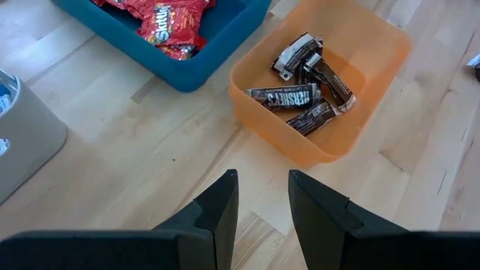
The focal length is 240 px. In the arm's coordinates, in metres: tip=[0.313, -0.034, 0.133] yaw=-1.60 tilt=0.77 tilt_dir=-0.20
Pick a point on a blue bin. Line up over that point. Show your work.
Blue bin: pixel (232, 33)
Going straight down, the gripper lands at: (228, 213)
Offset right in the image: about -0.006 m
Offset up in the image: about 0.180 m
Image right, in the arm's axes = (cos(yaw), sin(yaw)) = (cos(-1.60), sin(-1.60)) = (-0.029, -1.000)
Image up, in the arm's axes = (-sin(yaw), cos(yaw)) = (1.000, -0.029)
Move = offset right * image right + offset up * image up = -0.006 * (-0.029, -1.000) + 0.180 * (1.000, -0.029) = (0.180, 0.001) m
Target = tip + move = (0.313, -0.034) + (0.180, 0.001) = (0.493, -0.033) m
Distance to move = sqrt(0.180^2 + 0.001^2) = 0.180 m
Lined up before the move (within 0.02 m)? 0.180 >= 0.02, so no
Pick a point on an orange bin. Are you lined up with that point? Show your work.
Orange bin: pixel (367, 49)
Going straight down, the gripper lands at: (228, 213)
Offset right in the image: about 0.165 m
Offset up in the image: about 0.196 m
Image right, in the arm's axes = (cos(yaw), sin(yaw)) = (cos(-1.60), sin(-1.60)) = (-0.029, -1.000)
Image up, in the arm's axes = (-sin(yaw), cos(yaw)) = (1.000, -0.029)
Move = offset right * image right + offset up * image up = 0.165 * (-0.029, -1.000) + 0.196 * (1.000, -0.029) = (0.191, -0.171) m
Target = tip + move = (0.313, -0.034) + (0.191, -0.171) = (0.504, -0.205) m
Distance to move = sqrt(0.191^2 + (-0.171)^2) = 0.256 m
Lined up (within 0.02 m)? 0.256 >= 0.02, so no
